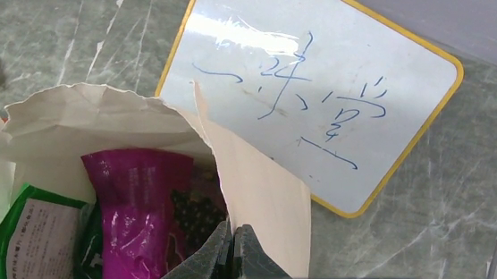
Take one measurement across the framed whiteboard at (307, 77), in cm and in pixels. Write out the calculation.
True size ≈ 29.8 cm
Opposite edges: (190, 1), (412, 146)
Size in pixels = √((412 − 190)² + (146 − 1)²) = 265 px
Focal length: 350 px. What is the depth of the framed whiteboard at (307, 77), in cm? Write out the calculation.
Depth = focal length × true size ÷ size in pixels = 350 × 29.8 ÷ 265 = 39.4 cm
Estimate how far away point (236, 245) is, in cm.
11.6
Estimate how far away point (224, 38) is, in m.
0.400
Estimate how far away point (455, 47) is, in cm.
50.1
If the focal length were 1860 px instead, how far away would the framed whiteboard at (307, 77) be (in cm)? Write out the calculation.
Depth = focal length × true size ÷ size in pixels = 1860 × 29.8 ÷ 265 = 209.2 cm
